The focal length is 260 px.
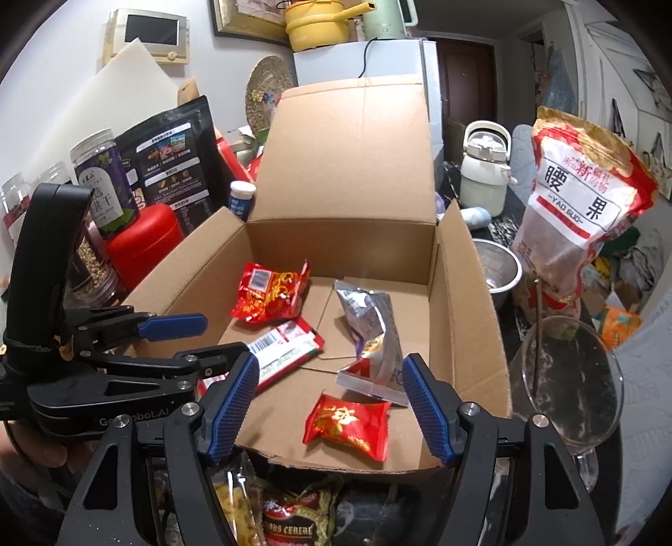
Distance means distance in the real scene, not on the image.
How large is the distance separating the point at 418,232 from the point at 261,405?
0.239m

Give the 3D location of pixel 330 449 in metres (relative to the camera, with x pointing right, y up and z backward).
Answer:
(0.000, -0.131, -0.180)

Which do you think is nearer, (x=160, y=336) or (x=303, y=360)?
(x=160, y=336)

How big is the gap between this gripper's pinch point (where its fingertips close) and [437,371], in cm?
9.8

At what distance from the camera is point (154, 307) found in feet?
0.637

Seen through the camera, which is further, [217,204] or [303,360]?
[217,204]

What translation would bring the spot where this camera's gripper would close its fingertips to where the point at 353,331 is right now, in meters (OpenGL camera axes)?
(0.021, -0.007, -0.122)

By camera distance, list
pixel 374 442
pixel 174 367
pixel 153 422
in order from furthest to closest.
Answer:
1. pixel 374 442
2. pixel 174 367
3. pixel 153 422

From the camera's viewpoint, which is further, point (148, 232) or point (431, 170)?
point (431, 170)

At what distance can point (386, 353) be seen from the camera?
202 mm

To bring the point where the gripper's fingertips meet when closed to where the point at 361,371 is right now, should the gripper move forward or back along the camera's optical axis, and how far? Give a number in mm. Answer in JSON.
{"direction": "forward", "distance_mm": 68}

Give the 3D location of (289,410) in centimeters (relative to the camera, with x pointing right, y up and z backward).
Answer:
(-3.7, -11.0, -21.1)

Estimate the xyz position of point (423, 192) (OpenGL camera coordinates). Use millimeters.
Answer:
(102, 104, -261)

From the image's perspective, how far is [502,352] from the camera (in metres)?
0.097

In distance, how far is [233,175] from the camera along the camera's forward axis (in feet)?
1.014

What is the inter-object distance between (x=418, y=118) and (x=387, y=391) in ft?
1.045

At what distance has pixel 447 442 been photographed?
0.064 meters

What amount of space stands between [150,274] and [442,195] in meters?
0.566

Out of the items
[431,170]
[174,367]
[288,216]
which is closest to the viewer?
[174,367]

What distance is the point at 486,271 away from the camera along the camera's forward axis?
0.290 metres

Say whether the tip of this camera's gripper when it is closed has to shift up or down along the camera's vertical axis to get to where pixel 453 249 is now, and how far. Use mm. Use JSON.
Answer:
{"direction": "up", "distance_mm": 67}

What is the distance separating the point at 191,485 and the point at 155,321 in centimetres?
15.0

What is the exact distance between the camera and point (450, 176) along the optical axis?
2.073 ft

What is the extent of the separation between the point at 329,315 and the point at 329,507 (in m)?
0.201

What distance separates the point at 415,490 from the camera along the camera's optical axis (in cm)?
14.3

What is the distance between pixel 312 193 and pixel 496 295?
23.5 cm

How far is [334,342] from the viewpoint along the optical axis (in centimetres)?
26.1
